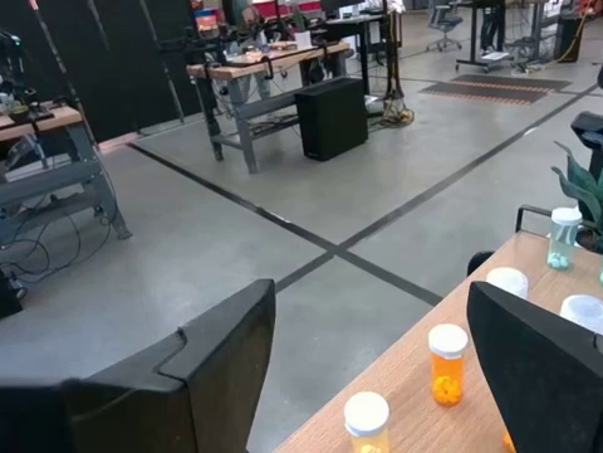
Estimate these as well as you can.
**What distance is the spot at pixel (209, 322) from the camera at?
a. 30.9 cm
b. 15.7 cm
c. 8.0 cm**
c.

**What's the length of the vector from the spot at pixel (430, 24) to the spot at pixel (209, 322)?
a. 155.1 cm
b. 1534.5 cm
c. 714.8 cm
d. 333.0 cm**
c.

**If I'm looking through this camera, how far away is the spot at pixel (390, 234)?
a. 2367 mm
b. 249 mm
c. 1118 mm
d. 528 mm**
a.

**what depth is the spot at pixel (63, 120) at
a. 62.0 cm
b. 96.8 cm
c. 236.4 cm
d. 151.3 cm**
c.

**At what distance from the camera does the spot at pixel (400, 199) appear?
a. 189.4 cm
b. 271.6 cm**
b.

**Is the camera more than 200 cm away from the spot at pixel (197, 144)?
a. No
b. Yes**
b.

